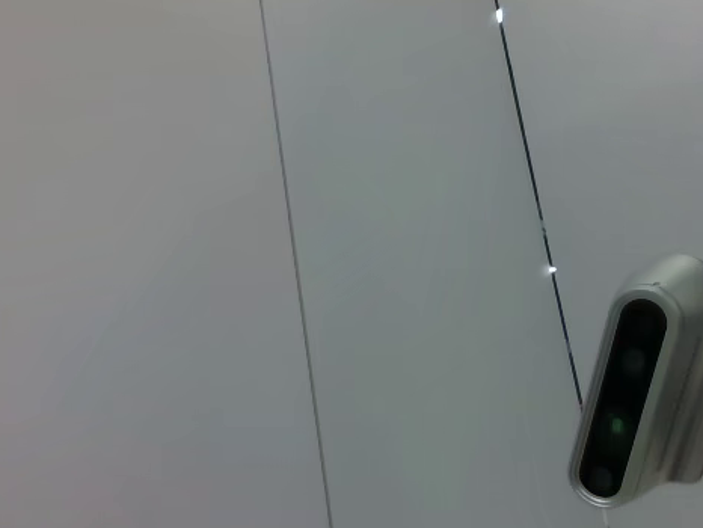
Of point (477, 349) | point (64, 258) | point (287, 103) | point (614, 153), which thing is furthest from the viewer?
point (614, 153)

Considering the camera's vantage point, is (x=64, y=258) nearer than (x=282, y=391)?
Yes

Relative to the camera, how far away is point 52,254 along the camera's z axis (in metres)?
0.478

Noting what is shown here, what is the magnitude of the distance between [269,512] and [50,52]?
0.297 meters

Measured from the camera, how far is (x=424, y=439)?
2.294ft

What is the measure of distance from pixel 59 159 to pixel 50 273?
0.068 meters

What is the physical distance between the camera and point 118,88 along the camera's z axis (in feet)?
1.811

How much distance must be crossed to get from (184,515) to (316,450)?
0.123 metres

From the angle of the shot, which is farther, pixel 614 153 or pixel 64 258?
pixel 614 153

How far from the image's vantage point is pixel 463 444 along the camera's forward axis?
0.743 m

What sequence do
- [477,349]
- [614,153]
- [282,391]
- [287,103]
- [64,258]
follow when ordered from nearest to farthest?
[64,258]
[282,391]
[287,103]
[477,349]
[614,153]

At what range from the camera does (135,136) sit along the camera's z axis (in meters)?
0.551

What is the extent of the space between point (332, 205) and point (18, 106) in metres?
0.265

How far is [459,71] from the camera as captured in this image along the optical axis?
3.047ft

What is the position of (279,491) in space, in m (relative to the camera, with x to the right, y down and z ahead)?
(-0.044, 0.140, 0.560)

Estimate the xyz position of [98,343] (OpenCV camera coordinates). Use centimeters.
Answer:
(-13.5, 4.2, 48.4)

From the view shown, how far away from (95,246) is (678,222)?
1.953 ft

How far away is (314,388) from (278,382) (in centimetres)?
3.7

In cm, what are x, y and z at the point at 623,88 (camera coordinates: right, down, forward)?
(26.6, -17.2, 93.5)

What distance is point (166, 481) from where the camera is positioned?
0.492 m

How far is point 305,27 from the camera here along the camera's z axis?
0.735 metres

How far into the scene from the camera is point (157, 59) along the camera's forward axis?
1.926 feet
